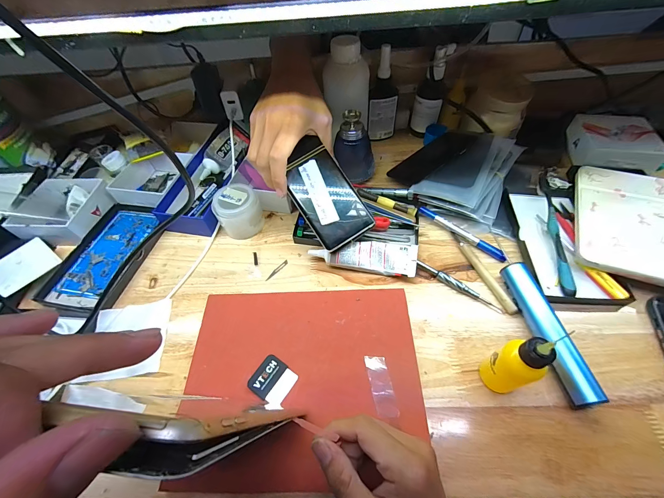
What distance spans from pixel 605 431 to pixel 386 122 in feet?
1.664

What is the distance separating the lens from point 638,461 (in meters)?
0.263

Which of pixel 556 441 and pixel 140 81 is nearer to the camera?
pixel 556 441

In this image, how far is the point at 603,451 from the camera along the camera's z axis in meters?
0.269

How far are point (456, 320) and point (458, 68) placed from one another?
1.426 feet

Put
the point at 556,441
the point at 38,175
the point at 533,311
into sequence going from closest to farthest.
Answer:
1. the point at 556,441
2. the point at 533,311
3. the point at 38,175

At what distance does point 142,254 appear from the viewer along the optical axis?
0.424 m

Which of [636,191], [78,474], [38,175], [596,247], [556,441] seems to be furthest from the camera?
[38,175]

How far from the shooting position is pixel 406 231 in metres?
0.427

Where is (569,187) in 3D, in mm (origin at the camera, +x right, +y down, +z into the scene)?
(360, -93, 446)

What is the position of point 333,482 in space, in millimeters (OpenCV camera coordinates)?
(1, 168, 212)

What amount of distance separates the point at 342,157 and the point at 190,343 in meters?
0.333

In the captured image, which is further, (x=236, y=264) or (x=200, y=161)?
(x=200, y=161)

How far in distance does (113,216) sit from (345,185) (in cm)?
37.9

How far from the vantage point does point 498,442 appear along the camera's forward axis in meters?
0.276

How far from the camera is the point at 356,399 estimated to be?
11.59 inches

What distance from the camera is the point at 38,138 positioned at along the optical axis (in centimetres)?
54.8

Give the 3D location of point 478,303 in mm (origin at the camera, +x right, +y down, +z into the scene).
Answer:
(178, 66, 358)

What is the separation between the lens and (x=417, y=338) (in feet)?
1.106

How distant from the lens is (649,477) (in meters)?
0.256

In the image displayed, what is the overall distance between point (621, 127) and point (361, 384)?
57.6cm

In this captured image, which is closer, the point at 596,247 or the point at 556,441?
the point at 556,441

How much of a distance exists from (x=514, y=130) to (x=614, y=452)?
1.511ft
